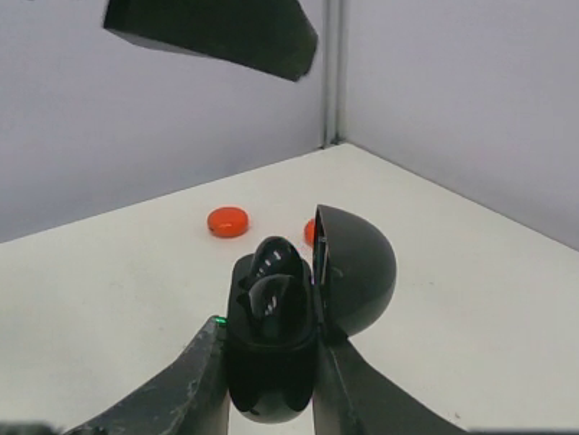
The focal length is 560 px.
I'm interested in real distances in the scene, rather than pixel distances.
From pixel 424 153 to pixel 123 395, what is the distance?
551 mm

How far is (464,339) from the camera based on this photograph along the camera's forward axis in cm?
49.8

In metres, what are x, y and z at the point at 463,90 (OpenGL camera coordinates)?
(0.221, 0.162, -0.733)

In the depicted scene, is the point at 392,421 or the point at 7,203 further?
the point at 7,203

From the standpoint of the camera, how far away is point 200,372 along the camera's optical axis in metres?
0.100

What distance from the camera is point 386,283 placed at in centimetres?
12.6

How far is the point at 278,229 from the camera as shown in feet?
2.209

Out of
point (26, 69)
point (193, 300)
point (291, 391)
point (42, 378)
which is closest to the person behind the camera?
point (291, 391)

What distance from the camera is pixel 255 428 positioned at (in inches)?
16.17

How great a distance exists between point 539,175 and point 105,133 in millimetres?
560

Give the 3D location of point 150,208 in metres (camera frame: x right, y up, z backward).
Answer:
(-0.181, 0.012, -0.728)

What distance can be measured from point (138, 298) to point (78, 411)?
14.8 centimetres

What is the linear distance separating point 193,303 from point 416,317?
217 mm

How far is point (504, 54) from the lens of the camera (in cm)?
66.9

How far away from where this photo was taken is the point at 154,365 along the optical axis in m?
0.472

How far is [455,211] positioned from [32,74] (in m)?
0.551

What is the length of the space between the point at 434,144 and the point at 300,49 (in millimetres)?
660

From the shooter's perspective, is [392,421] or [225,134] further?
[225,134]

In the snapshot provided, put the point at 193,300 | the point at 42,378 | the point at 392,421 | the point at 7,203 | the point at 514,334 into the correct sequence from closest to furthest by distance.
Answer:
the point at 392,421 → the point at 42,378 → the point at 514,334 → the point at 193,300 → the point at 7,203

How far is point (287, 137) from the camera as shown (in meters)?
0.955

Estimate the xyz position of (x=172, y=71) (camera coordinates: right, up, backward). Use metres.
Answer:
(-0.163, 0.202, -0.792)

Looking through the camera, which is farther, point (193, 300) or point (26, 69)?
point (26, 69)

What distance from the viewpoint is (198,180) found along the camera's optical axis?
88.8 cm
